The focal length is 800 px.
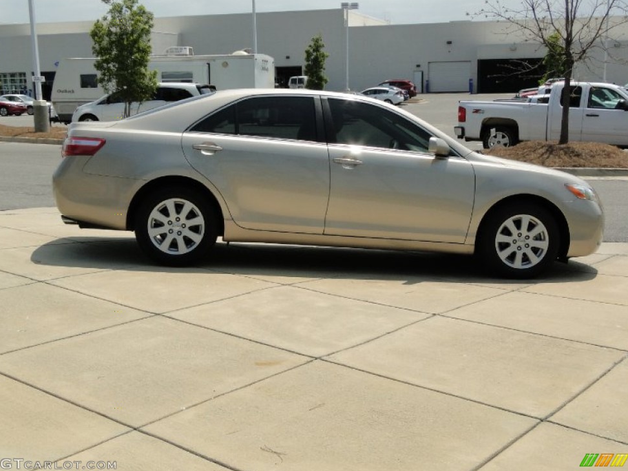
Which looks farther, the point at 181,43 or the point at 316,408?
the point at 181,43

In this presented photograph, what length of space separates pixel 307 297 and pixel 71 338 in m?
1.87

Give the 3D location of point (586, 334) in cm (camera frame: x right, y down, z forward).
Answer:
(183, 67, 535)

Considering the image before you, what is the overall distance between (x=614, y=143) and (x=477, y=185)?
13.3 m

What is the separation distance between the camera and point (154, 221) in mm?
6984

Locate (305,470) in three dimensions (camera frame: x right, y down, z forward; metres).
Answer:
(-0.04, 1.00, 3.40)

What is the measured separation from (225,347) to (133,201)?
2.59m

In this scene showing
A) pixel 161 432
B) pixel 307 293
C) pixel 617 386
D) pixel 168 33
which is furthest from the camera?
pixel 168 33

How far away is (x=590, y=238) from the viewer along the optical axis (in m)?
7.03

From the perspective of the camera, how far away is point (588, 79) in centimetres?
5883

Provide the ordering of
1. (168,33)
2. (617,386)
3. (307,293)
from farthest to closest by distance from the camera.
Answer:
(168,33), (307,293), (617,386)

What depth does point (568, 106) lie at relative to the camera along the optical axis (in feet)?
57.4

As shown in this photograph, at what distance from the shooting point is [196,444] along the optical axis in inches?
142

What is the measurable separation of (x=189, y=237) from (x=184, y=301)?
3.87ft

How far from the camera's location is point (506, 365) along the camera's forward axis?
15.4ft

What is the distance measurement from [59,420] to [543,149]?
48.7 ft

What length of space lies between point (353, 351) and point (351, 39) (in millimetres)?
69295

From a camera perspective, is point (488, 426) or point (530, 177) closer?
point (488, 426)

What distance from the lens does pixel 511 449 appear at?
11.9 feet

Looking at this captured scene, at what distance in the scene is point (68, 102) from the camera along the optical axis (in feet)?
110

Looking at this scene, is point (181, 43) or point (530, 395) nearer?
point (530, 395)

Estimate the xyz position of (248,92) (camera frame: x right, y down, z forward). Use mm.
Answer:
(-596, -1298, 7252)

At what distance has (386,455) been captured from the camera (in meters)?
3.54
